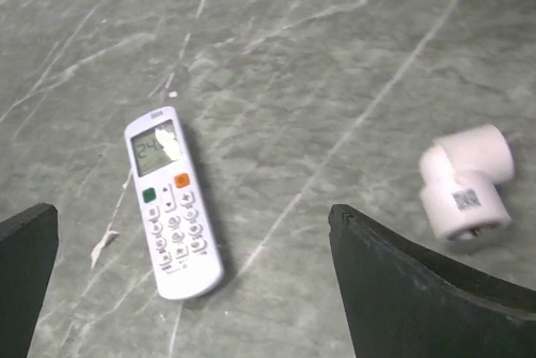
Work out how far the gripper fingertips are from the remote control at (188, 269). In mm, please.
Answer:
~157 mm.
